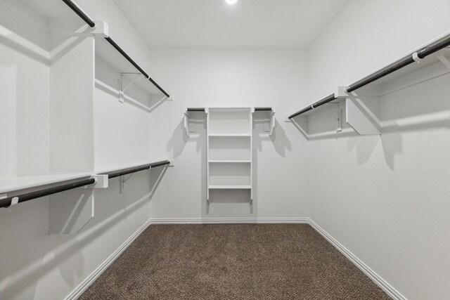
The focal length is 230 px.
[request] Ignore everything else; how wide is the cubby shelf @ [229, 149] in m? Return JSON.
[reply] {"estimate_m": 0.69}
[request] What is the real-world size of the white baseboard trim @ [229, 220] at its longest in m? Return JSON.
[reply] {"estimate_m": 2.40}
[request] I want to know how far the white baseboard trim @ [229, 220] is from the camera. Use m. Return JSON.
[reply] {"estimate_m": 3.57}
